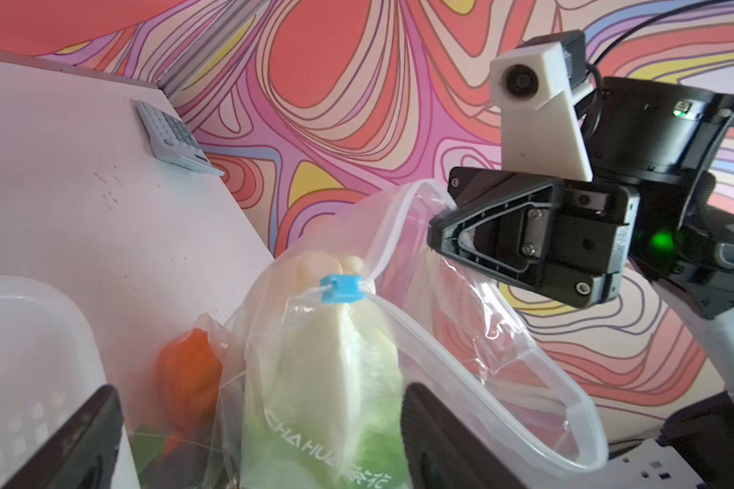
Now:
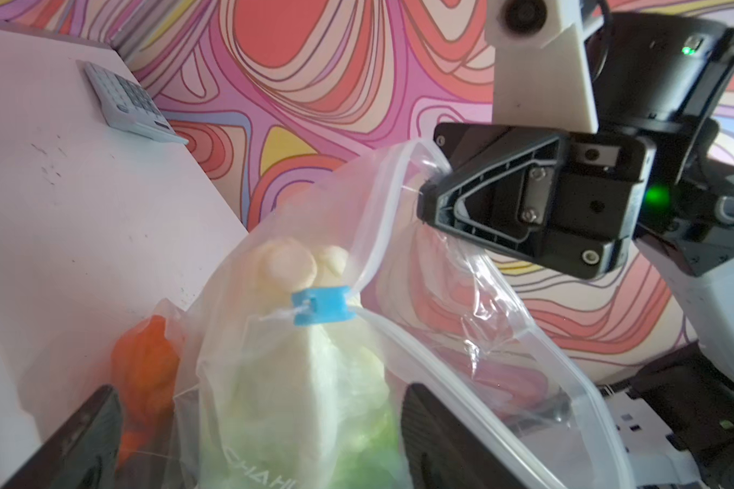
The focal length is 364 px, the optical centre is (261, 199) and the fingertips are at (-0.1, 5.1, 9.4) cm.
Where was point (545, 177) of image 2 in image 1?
[541, 217]
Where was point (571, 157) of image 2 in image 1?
[567, 201]
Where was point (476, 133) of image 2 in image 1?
[483, 177]
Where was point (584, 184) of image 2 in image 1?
[577, 224]
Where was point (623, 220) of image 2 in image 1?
[610, 257]
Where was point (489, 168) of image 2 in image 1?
[490, 207]
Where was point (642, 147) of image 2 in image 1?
[625, 195]
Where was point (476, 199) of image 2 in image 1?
[482, 233]
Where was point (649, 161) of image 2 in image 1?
[633, 207]
